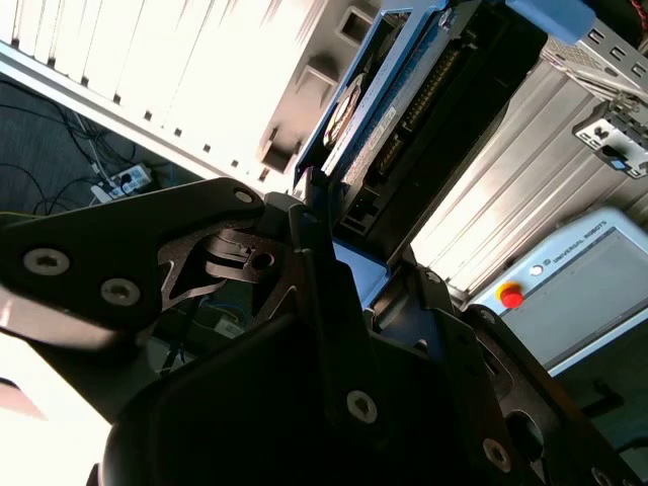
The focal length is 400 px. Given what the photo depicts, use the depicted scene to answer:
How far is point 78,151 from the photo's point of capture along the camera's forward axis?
1.401 meters

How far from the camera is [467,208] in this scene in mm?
548

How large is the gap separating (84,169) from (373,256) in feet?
5.225

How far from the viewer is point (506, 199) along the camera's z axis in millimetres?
539

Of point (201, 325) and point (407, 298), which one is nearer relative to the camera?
point (407, 298)

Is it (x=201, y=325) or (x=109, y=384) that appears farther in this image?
(x=201, y=325)

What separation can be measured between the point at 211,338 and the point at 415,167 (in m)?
1.842

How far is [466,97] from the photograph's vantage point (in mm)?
117

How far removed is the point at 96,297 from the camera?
66mm

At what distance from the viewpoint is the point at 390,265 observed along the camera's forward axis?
0.433 feet

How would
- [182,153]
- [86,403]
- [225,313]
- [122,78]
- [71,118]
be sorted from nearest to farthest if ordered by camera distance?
[86,403] < [122,78] < [182,153] < [71,118] < [225,313]

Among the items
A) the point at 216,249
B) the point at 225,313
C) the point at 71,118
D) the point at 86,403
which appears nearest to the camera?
the point at 86,403

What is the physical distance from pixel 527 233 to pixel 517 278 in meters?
0.066

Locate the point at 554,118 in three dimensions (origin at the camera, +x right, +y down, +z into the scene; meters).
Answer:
(0.279, -0.147, 0.478)

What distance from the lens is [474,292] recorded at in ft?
2.046

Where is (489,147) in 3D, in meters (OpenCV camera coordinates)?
(0.207, -0.116, 0.495)

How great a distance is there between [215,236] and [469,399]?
2.73 inches

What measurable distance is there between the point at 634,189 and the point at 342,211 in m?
0.564

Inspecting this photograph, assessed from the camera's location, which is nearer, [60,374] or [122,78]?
[60,374]

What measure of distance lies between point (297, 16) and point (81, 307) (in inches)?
17.55

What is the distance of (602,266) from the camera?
55.1 centimetres

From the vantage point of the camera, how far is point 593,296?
579mm

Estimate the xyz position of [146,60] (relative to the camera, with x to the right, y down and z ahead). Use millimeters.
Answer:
(-204, -209, 460)
